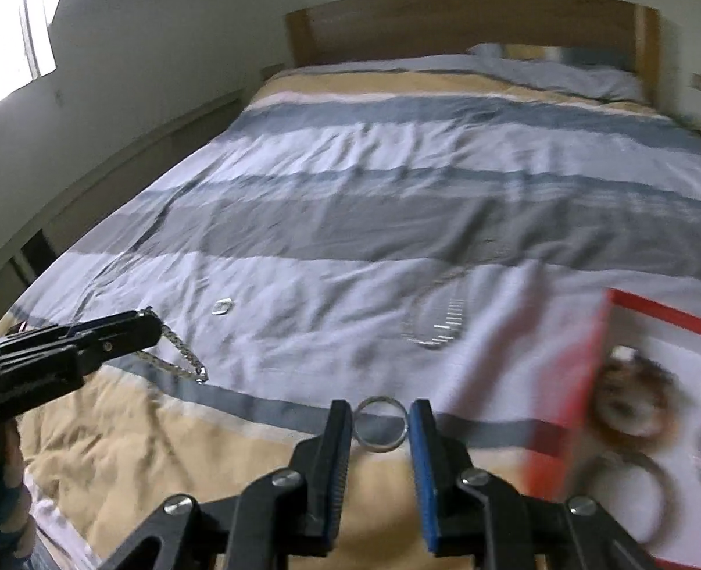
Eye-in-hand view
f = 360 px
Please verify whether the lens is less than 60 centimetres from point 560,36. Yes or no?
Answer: no
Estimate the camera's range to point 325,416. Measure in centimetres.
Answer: 25.3
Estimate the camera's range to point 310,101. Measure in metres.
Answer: 1.221
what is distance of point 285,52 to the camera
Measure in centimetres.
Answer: 169.0
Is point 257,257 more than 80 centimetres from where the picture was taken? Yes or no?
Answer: no
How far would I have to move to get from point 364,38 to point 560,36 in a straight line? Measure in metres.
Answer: 0.929
